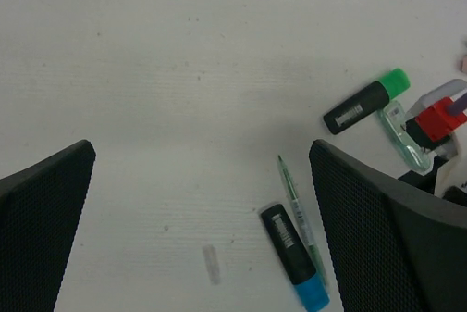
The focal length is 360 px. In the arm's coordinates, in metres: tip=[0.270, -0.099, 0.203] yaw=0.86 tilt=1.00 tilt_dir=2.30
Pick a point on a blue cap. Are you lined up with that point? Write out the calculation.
Blue cap: at (311, 291)
Spot straight below the gripper: (161, 159)
Error right in the image ≈ 0.144 m
Error up in the image ≈ -0.124 m
Image right, in the arm's axes = (cos(yaw), sin(yaw)) = (cos(0.86), sin(0.86)) = (0.652, 0.758)
Image up, in the arm's axes = (-sin(yaw), cos(yaw)) = (-0.758, 0.652)
Move = error right × image right + error up × image up = 0.144 × (0.652, 0.758) + (-0.124) × (-0.758, 0.652) = (0.188, 0.028) m
New position = tip + move = (0.270, -0.099) + (0.188, 0.028) = (0.458, -0.071) m
Length of the move = √(0.188² + 0.028²) = 0.190 m
Lined up (within 0.02 m)? 0.190 ≥ 0.02, so no
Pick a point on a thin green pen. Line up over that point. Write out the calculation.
Thin green pen: at (307, 237)
Spot straight below the gripper: (161, 159)
Error right in the image ≈ 0.145 m
Error up in the image ≈ -0.075 m
Image right, in the arm's axes = (cos(yaw), sin(yaw)) = (cos(0.86), sin(0.86)) = (0.652, 0.758)
Image up, in the arm's axes = (-sin(yaw), cos(yaw)) = (-0.758, 0.652)
Move = error right × image right + error up × image up = 0.145 × (0.652, 0.758) + (-0.075) × (-0.758, 0.652) = (0.151, 0.061) m
New position = tip + move = (0.270, -0.099) + (0.151, 0.061) = (0.421, -0.038) m
Length of the move = √(0.151² + 0.061²) = 0.163 m
Lined up already (within 0.02 m)? 0.163 ≥ 0.02, so no
